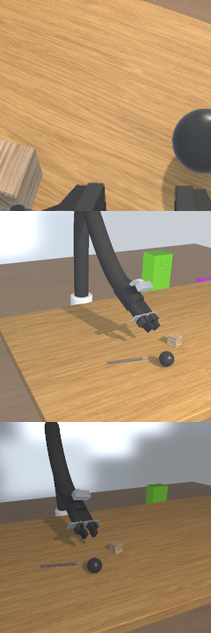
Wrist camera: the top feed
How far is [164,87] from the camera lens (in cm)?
25.1

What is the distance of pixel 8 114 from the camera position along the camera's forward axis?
0.743 feet

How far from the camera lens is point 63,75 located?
0.842 feet

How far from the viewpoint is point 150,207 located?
0.180 metres

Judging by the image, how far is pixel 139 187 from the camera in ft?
0.623

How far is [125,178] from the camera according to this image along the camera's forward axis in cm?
19.4
